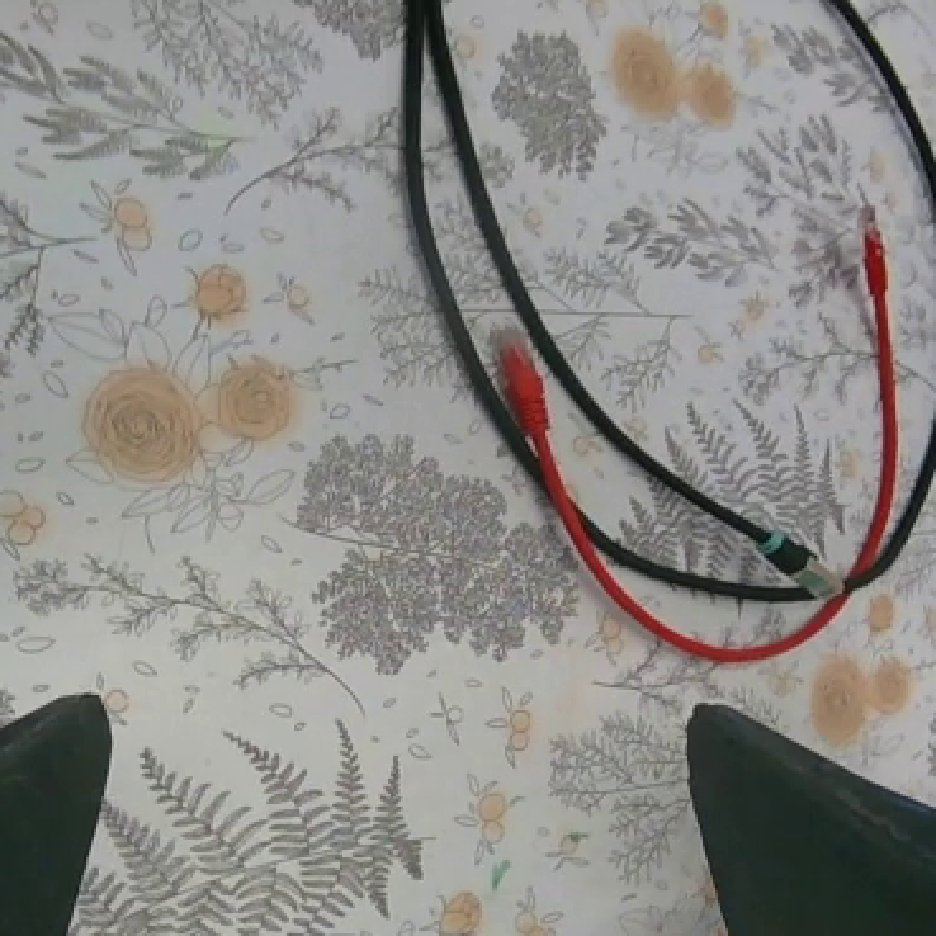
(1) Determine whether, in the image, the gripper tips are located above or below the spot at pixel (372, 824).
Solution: Above.
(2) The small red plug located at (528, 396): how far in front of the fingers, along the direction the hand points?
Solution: 0.236 m.
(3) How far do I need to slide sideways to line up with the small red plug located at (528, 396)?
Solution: Right by 0.050 m.
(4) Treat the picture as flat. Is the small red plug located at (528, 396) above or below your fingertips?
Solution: Above.
